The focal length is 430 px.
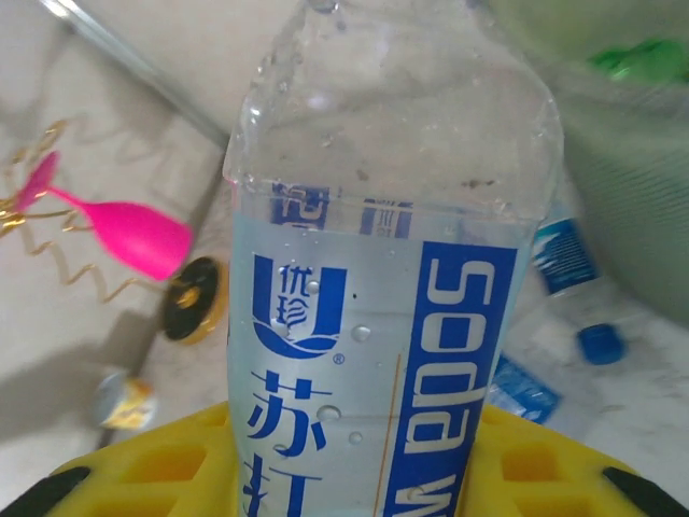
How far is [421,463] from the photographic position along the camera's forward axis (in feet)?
0.206

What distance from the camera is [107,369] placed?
0.748 meters

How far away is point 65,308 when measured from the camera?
2.280ft

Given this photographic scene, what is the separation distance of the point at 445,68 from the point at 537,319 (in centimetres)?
37.9

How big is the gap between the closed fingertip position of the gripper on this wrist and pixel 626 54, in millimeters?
320

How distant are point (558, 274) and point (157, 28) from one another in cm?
69.9

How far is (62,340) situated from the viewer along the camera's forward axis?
0.692 meters

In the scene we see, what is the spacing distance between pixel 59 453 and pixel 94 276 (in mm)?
296

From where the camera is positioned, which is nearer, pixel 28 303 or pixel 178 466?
pixel 178 466

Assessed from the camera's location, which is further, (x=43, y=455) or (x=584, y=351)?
(x=43, y=455)

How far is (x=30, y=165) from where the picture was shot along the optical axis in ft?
2.139

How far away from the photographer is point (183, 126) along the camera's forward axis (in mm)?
859

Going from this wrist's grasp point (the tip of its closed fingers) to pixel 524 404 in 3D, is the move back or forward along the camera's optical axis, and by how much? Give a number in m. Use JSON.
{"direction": "forward", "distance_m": 0.223}

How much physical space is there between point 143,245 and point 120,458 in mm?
476

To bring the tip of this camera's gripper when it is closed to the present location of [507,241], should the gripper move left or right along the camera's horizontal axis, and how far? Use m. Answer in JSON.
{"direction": "right", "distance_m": 0.022}

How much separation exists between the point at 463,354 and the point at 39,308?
0.786 meters

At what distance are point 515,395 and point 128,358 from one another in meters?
0.705

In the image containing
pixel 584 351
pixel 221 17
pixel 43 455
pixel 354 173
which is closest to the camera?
pixel 354 173

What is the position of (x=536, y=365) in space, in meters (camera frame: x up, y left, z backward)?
(-0.092, -0.172, -0.376)

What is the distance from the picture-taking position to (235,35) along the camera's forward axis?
2.113 feet

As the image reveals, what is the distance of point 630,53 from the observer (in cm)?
28.2

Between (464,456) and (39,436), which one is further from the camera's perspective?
(39,436)

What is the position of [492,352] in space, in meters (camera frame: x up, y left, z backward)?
(-0.014, -0.022, -0.063)

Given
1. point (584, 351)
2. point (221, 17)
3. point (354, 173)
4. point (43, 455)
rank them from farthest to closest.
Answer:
point (43, 455), point (221, 17), point (584, 351), point (354, 173)

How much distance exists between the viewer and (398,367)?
5.8 cm

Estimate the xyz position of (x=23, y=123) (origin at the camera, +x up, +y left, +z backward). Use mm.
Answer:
(213, 493, -644)

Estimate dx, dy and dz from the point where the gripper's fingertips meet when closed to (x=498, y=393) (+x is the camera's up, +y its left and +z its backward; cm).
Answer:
(-6.5, -11.8, -23.1)
